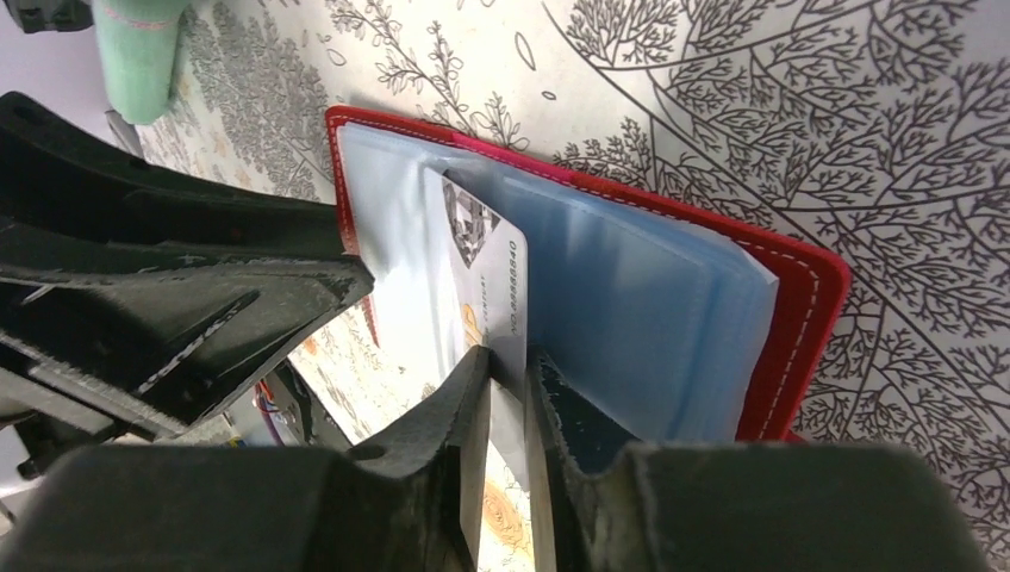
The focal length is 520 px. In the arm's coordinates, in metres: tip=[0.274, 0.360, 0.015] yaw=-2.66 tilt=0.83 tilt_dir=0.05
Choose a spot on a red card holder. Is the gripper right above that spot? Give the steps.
Red card holder: at (811, 271)
Where the gripper would land: (507, 355)
Gap right in the image ≈ 0.066 m
Gap up in the image ≈ 0.051 m
Image right, in the arm's axes = (cos(yaw), sin(yaw)) = (cos(-2.66), sin(-2.66)) = (-0.886, -0.463)
Image up, in the arm's axes = (-sin(yaw), cos(yaw)) = (0.463, -0.886)
Move = gap right × image right + gap up × image up = 0.066 × (-0.886, -0.463) + 0.051 × (0.463, -0.886) = (-0.035, -0.076) m
Target = tip + move = (0.274, 0.360) + (-0.035, -0.076) = (0.239, 0.284) m
Distance to move = √((-0.035)² + (-0.076)²) = 0.084 m
Lined up (within 0.02 m)? 0.084 ≥ 0.02, so no
